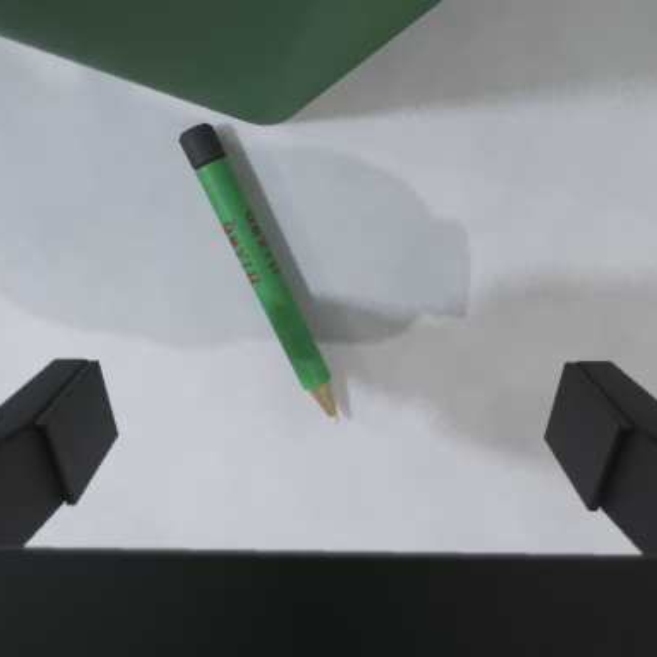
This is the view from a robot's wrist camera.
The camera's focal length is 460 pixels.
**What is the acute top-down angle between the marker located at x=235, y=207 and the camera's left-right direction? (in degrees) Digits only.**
66

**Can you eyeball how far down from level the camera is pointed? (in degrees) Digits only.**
70

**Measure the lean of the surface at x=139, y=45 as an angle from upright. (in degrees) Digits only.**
0

